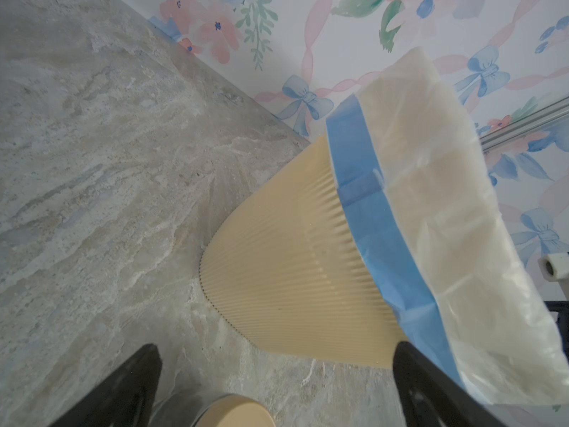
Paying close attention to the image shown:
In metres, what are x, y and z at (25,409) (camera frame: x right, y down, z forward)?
(-0.204, 0.145, 0.177)

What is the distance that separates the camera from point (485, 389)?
0.170 m

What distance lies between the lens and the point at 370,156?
0.141 meters

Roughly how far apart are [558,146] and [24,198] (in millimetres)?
1047

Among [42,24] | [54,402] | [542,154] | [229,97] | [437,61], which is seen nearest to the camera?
[54,402]

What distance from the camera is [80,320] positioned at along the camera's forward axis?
21.7cm

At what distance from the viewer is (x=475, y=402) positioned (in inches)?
2.61

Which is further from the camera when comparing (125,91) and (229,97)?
(229,97)

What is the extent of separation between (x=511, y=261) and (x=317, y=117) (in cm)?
58.4

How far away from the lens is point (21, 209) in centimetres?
21.2

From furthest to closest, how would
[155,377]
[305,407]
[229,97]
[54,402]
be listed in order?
1. [229,97]
2. [305,407]
3. [54,402]
4. [155,377]

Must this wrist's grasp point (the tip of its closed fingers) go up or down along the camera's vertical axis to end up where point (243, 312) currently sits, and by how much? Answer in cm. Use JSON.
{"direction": "down", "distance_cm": 5.8}

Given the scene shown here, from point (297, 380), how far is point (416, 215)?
34.9cm

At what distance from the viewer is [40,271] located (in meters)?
0.208

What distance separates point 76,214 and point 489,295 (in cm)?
33.9

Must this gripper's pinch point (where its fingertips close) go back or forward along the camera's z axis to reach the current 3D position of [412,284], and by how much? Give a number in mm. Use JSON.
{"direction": "forward", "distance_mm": 37}

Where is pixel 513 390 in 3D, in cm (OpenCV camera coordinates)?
(15.4, 11.2, 16.4)

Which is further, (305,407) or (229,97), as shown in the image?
(229,97)

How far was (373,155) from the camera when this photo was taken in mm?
140

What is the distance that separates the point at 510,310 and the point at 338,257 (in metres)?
0.088

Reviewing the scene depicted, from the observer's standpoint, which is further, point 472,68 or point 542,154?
point 542,154

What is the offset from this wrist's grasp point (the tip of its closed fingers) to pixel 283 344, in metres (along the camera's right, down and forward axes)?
(0.002, 0.103, 0.202)

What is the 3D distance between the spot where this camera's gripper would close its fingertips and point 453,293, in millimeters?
95

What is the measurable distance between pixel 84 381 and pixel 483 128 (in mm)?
971

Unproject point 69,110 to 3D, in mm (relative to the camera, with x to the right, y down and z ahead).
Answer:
(-249, -111, 268)

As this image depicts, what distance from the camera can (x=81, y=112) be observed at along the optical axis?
0.907ft

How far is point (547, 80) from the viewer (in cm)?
58.6
